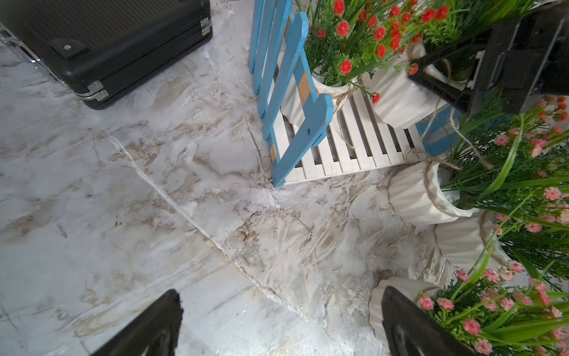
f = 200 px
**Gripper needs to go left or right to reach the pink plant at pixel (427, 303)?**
Right

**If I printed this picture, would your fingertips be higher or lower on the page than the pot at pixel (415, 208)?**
Lower

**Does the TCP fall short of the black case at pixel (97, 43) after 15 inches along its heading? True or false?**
False

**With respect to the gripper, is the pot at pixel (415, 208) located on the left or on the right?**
Right

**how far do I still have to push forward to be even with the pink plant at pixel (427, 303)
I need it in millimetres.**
Approx. 49 millimetres

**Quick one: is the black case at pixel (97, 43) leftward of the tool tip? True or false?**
True

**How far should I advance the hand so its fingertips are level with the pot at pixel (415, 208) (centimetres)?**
Approx. 18.3 centimetres

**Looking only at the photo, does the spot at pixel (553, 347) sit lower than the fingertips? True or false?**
True

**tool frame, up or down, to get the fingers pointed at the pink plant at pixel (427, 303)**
Down

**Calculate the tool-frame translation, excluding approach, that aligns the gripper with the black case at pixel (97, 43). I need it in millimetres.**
201 millimetres to the left, then 119 millimetres up

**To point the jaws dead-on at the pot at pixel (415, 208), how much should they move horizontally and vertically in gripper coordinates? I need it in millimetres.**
197 millimetres to the right, then 73 millimetres down

